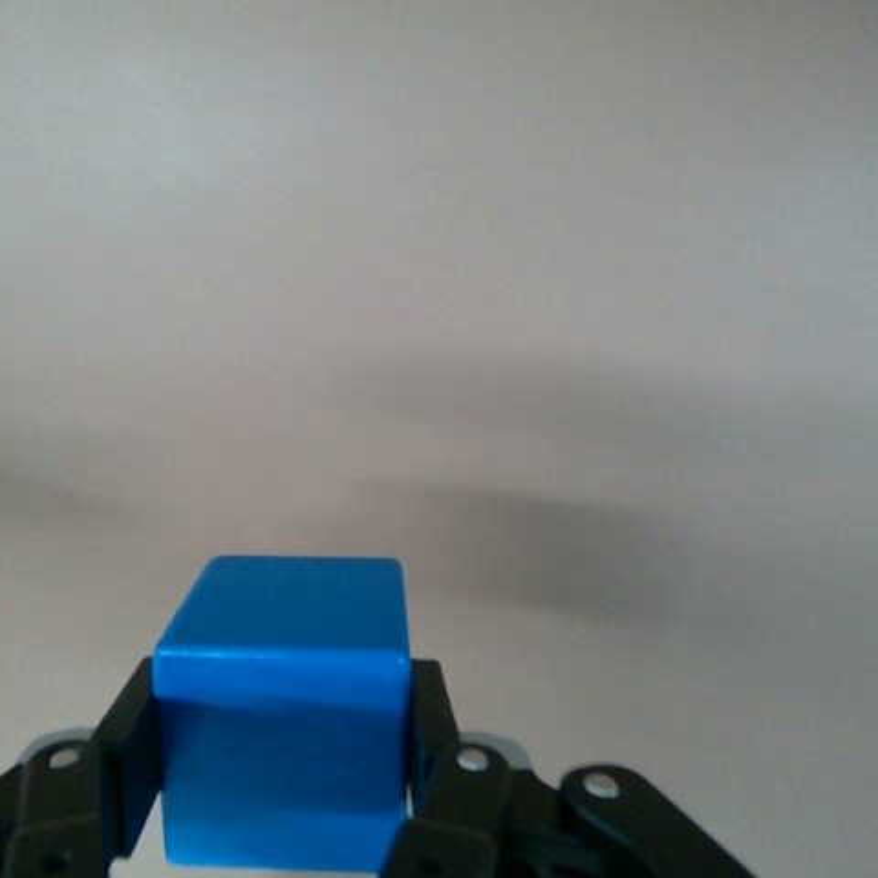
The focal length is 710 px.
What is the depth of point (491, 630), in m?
0.390
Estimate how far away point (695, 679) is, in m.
0.388
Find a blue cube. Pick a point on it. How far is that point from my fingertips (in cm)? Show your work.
Where the fingertips would meet: at (294, 699), depth ≈ 16.4 cm
Blue cube: at (282, 730), depth ≈ 13.1 cm
Forward = object depth - fingertip depth = 13.1 - 16.4 = -3.3 cm
Right of the fingertips ≈ 0.0 cm
Down from the fingertips ≈ -0.6 cm
Distance = √(forward² + right² + down²) = √((-3.3)² + 0.0² + (-0.6)²) = 3.4 cm
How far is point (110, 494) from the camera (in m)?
0.385
